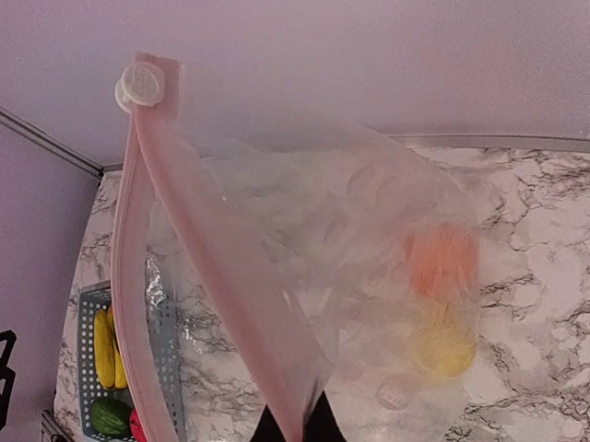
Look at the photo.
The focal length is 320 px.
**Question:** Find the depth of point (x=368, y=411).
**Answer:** Approximately 32.3 cm

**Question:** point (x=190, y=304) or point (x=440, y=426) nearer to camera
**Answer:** Point (x=440, y=426)

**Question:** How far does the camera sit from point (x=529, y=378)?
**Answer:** Approximately 26.3 cm

